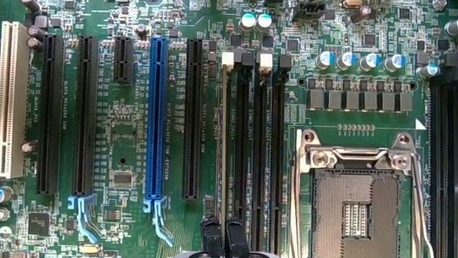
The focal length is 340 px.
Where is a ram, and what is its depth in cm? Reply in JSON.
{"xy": [221, 141], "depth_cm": 19.4}
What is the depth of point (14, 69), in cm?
18.3
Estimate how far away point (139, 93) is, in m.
0.20
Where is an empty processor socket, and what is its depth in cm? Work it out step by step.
Position in the image: (355, 215)
Edges: (314, 219), (396, 221)
Size in pixels = √((396 - 314)² + (221 - 219)²) = 82 px
Actual size ≈ 4.7 cm
Distance from the camera = focal length × actual size / size in pixels = 340 × 4.7 / 82 = 19.5 cm
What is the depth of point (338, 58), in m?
0.20
